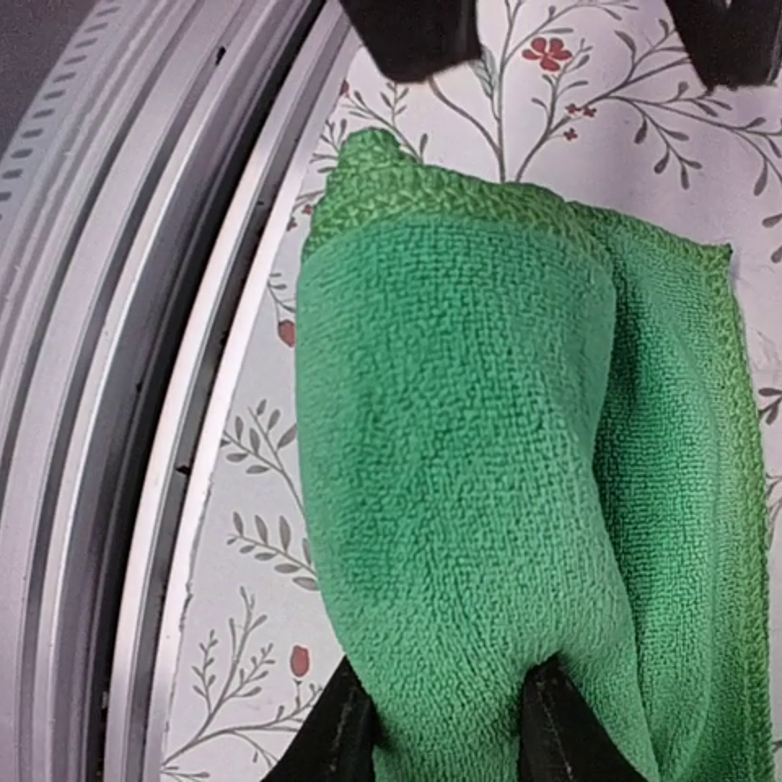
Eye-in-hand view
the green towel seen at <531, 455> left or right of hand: Right.
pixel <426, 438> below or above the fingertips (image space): Above.
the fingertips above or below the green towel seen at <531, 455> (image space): Below.
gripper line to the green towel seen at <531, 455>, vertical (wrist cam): Up by 2 inches.
